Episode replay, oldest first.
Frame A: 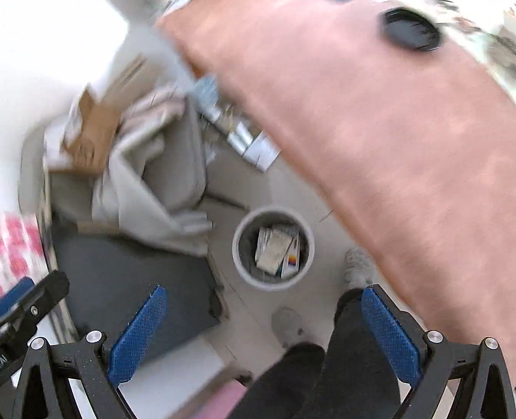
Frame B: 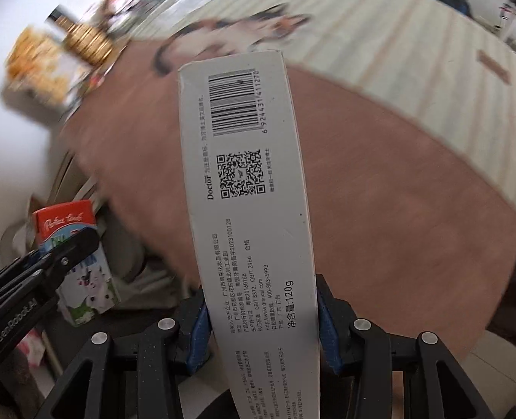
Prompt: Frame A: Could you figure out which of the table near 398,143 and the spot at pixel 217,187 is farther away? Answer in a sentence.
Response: The spot at pixel 217,187 is the more distant one.

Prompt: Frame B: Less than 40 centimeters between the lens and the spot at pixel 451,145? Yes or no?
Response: Yes

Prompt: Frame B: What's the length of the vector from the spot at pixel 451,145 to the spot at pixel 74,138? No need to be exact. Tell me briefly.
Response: Straight line: 71 centimeters.

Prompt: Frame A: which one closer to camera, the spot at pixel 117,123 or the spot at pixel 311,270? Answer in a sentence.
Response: The spot at pixel 117,123 is closest.

